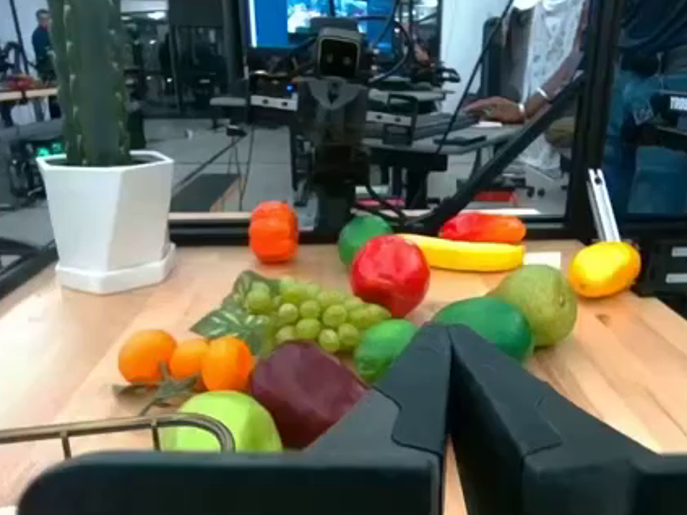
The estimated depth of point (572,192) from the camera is 74.7 cm.
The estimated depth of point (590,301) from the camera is 55.0 cm.
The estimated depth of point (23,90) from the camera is 458.6 cm.
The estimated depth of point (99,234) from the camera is 58.6 cm.
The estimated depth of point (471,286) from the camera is 59.7 cm.
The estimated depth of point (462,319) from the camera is 40.5 cm.
